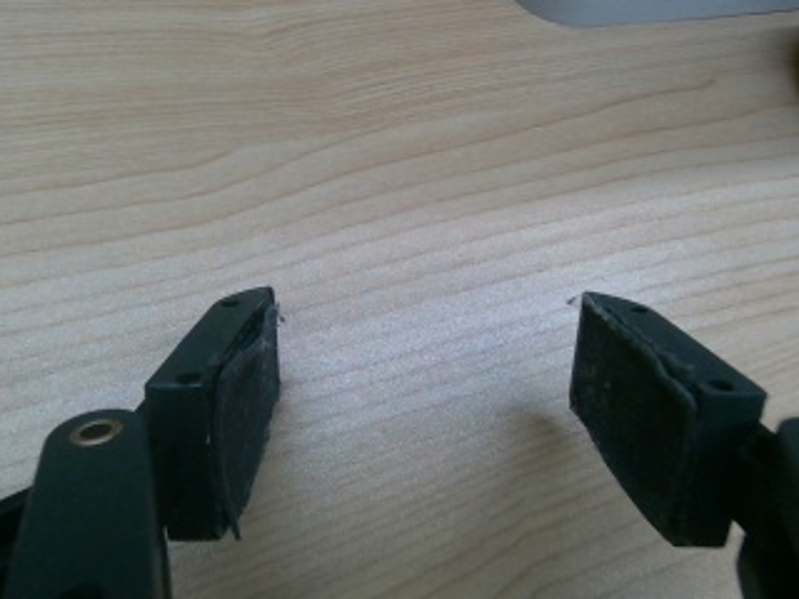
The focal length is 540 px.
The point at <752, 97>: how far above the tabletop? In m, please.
~0.000 metres.
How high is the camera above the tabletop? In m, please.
~0.104 metres.
